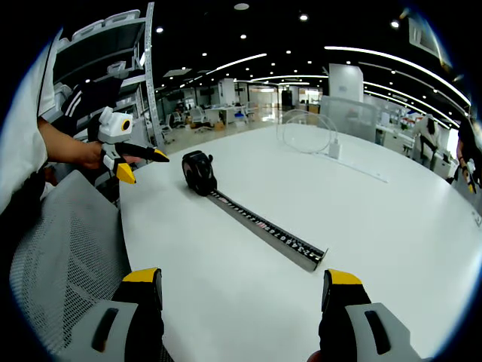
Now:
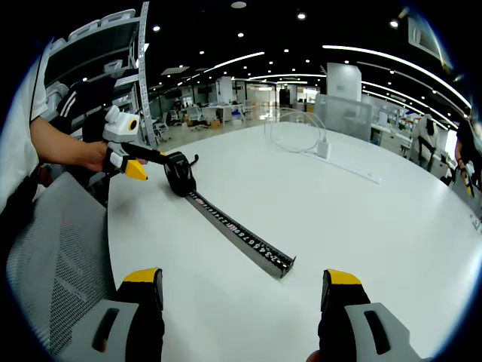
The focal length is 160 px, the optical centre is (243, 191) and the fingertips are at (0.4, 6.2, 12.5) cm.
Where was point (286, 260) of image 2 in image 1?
[318, 253]
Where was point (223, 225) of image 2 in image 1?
[251, 223]
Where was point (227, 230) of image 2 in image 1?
[257, 227]
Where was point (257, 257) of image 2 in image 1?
[290, 252]
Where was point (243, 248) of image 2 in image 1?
[275, 244]
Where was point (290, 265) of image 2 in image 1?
[321, 258]
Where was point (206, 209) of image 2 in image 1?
[231, 207]
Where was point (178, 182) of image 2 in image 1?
[200, 181]
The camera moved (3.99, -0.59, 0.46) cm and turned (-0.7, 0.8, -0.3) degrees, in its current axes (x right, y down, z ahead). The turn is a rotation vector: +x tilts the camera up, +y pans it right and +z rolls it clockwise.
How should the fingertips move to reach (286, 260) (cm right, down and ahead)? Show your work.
Match in image 1: (318, 253)
Lens distortion: too large to triangulate
Depth by eye ≈ 17.3 cm
Right of the camera ≈ 5.1 cm
Down from the camera ≈ 8.1 cm
From the fingertips = (right, down, depth) - fingertips = (5.1, 8.1, 17.3) - (0.4, 6.2, 12.5) = (4.7, 1.9, 4.8) cm
Between the fingers? no
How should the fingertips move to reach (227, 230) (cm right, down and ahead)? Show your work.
Match in image 1: (257, 227)
Lens distortion: small
Without the rotation = (257, 227) rotated by (0.7, -0.8, 0.3) degrees = (255, 225)
Disparity in x = 255 - 227 = 28 px
Pixels from centre = 255 - 243 = 12 px
Depth = (focal length * move right - pixels from centre * move ahead) / disparity = (160 * 3.99 - 12 * 0.46) / 28 = (638.4 - 5.52) / 28 = 632.88 / 28 = 22.6 cm
Right of the camera = (x - centre x) * depth / focal length = (227 - 243) * 22.6 / 160 = -2.3 cm
Down from the camera = (y - centre y) * depth / focal length = (230 - 191) * 22.6 / 160 = 5.5 cm
From the fingertips = (right, down, depth) - fingertips = (-2.3, 5.5, 22.6) - (0.4, 6.2, 12.5) = (-2.7, -0.7, 10.1) cm
Between the fingers? no
